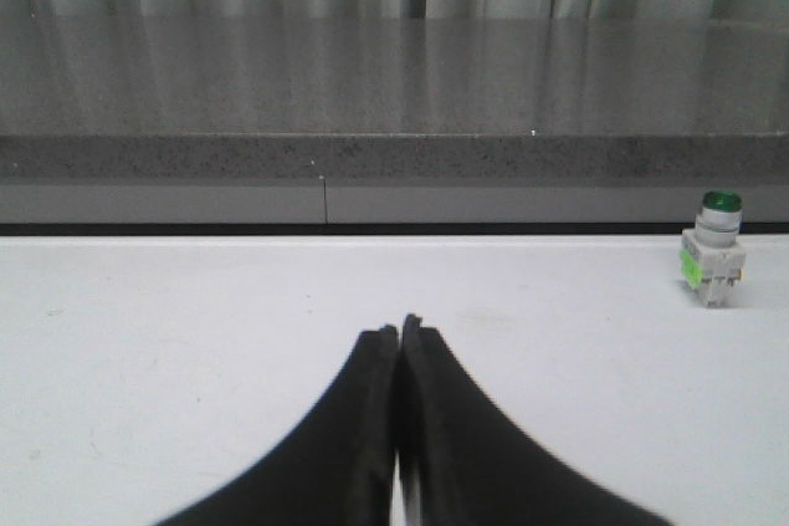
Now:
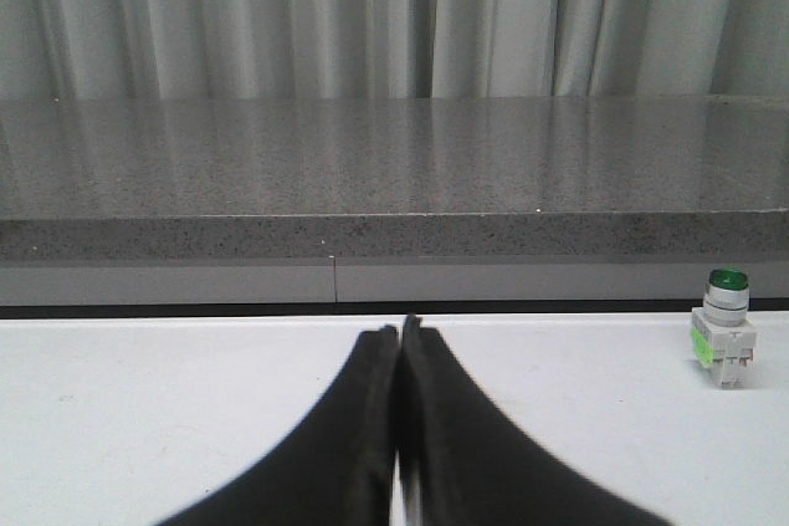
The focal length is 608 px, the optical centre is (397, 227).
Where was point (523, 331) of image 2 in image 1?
[514, 253]
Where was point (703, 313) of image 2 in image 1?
[694, 235]
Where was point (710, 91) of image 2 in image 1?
[711, 16]
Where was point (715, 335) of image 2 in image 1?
[704, 255]
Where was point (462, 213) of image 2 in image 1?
[455, 133]
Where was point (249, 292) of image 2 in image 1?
[237, 213]
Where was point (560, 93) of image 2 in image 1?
[559, 16]
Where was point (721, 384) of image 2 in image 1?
[707, 304]
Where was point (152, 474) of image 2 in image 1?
[143, 385]
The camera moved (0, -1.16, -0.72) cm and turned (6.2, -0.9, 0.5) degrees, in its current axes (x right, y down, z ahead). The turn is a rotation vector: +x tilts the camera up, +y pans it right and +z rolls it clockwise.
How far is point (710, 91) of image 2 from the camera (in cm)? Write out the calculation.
Match in image 1: (711, 16)
Lens distortion: small
With the camera's turn undone = (711, 16) rotated by (-6.2, 0.9, -0.5) degrees = (712, 83)
Parallax in y = 83 - 91 = -8 px, too small to triangulate
Estimated depth ≈ 111.9 cm
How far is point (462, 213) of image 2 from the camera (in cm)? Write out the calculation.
Match in image 1: (455, 133)
Lens distortion: small
With the camera's turn undone = (455, 133) rotated by (-6.2, 0.9, -0.5) degrees = (463, 199)
Parallax in y = 199 - 213 = -14 px
Pixels from centre = 199 - 227 = -28 px
Depth = (focal length × move down - pixels from centre × move ahead) / parallax = (608 × (-1.16) - (-28) × (-0.72)) / (-14) = (-705.28 - 20.16) / (-14) = -725.44 / (-14) = 51.8 cm
